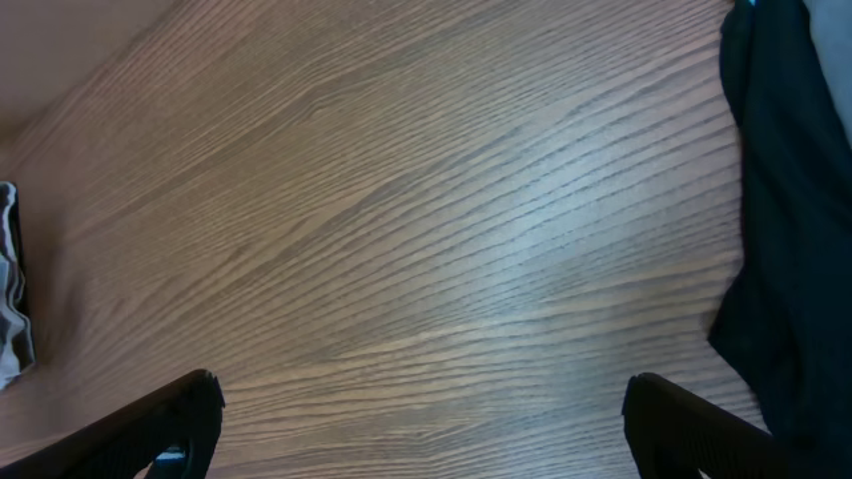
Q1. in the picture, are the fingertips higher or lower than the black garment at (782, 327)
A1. lower

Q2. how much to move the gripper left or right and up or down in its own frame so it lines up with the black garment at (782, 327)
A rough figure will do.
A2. right: 19 centimeters; down: 7 centimeters

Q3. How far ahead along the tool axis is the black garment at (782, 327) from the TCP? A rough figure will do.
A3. roughly 12 centimeters

